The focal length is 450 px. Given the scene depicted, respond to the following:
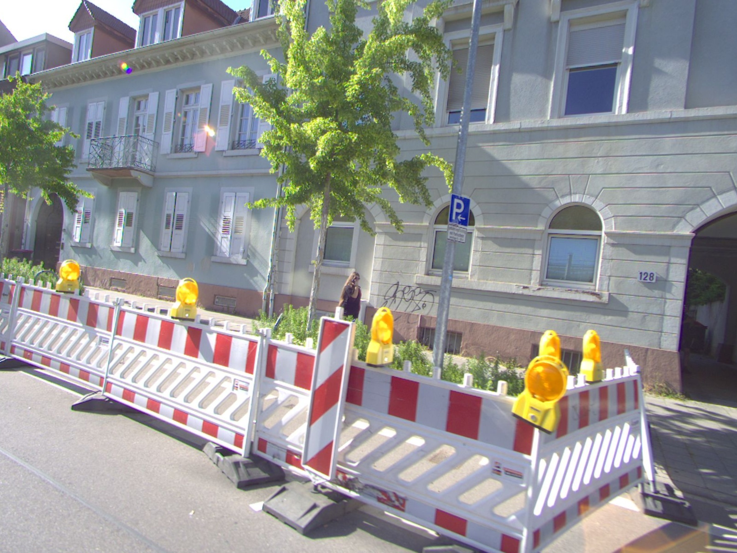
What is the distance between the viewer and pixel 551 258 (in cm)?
1014

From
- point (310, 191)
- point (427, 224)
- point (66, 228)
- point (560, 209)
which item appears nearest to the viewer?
point (310, 191)

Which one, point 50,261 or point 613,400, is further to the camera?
point 50,261

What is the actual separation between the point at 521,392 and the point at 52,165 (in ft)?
46.5

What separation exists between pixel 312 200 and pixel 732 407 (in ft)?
27.8

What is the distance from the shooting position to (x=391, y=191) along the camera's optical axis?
1170 cm

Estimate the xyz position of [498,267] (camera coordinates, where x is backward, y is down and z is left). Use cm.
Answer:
(-1034, -19, -292)

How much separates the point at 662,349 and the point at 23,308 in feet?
34.5

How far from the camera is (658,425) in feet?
22.2

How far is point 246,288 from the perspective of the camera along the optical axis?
13771 mm

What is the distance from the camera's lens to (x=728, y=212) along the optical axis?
28.8ft

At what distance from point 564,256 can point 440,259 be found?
276 centimetres

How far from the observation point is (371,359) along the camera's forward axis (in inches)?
291

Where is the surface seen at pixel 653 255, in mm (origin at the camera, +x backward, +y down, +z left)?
(-9000, -373, -5492)

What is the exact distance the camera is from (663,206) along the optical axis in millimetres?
8987

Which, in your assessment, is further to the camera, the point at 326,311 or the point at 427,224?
the point at 326,311

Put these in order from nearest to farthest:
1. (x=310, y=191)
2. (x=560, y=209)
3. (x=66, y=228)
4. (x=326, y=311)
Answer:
(x=310, y=191), (x=560, y=209), (x=326, y=311), (x=66, y=228)

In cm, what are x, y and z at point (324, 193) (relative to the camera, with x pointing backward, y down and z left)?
(-794, -139, 78)

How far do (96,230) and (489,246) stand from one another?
49.9 ft

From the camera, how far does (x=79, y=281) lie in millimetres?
17720

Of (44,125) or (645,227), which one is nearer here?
(645,227)

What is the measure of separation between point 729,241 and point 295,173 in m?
8.43

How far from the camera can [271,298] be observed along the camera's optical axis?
43.1 feet
